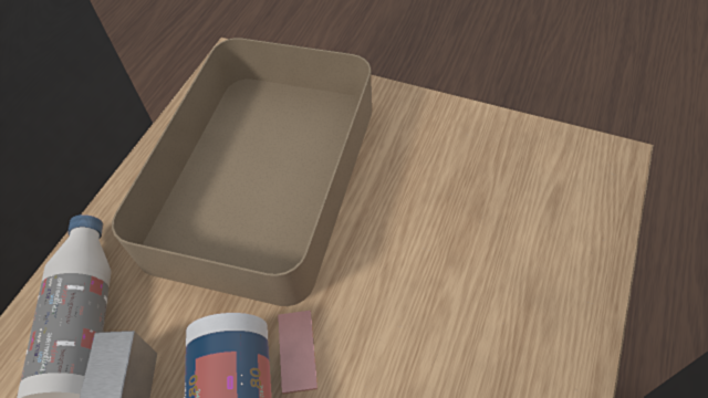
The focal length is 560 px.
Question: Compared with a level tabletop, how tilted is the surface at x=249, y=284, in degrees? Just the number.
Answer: 90

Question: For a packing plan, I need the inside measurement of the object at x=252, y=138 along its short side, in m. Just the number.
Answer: 0.18

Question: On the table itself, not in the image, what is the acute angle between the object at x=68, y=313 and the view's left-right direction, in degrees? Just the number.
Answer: 83

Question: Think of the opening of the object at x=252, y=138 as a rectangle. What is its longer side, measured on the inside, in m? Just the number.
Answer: 0.28

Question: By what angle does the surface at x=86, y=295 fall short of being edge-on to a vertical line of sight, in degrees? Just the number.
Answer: 41

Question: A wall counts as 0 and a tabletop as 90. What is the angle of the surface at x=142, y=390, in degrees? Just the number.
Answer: 0

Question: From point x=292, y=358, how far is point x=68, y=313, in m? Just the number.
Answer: 0.19

